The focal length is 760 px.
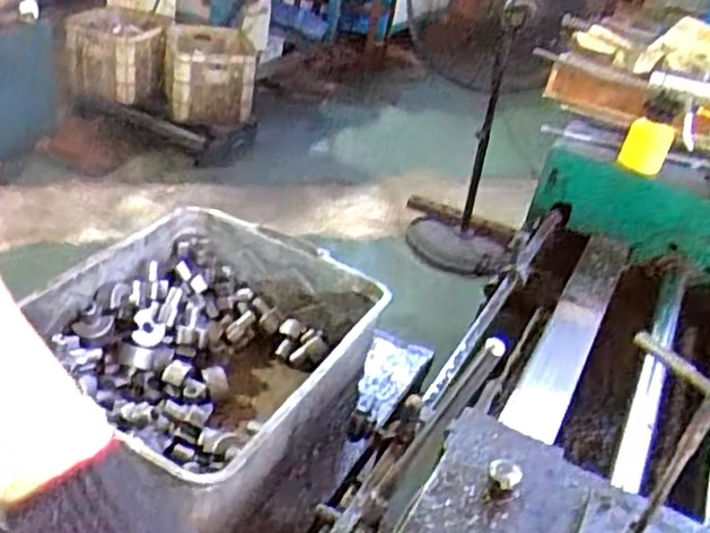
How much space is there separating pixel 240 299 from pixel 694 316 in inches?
29.88

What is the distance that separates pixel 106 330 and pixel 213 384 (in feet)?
0.465

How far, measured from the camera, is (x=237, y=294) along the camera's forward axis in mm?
988

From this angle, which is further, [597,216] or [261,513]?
[597,216]

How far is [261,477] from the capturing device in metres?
0.725

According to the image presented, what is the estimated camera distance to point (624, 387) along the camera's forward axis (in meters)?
1.099

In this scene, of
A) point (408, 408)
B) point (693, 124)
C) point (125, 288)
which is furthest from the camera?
point (693, 124)

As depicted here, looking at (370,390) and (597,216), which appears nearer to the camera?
(370,390)

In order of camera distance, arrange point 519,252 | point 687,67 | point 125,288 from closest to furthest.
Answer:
point 125,288 → point 519,252 → point 687,67

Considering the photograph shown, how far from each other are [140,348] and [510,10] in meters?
1.916

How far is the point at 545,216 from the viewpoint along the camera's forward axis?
132.1cm

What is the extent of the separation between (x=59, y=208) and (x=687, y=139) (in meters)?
2.212

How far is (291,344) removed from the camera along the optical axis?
967mm

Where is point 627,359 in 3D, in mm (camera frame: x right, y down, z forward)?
(389, 136, 1126)

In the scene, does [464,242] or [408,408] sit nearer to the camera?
[408,408]

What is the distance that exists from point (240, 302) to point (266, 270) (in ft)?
0.179

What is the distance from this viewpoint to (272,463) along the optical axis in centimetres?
74.5

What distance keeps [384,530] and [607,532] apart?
185mm

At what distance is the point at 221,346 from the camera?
0.926m

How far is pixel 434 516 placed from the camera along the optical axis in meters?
0.633

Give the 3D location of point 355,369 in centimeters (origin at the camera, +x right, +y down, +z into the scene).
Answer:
(-0.1, 12.6, 92.0)

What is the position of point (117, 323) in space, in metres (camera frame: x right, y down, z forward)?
(-0.271, 0.065, 0.842)

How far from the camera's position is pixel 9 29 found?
2576mm
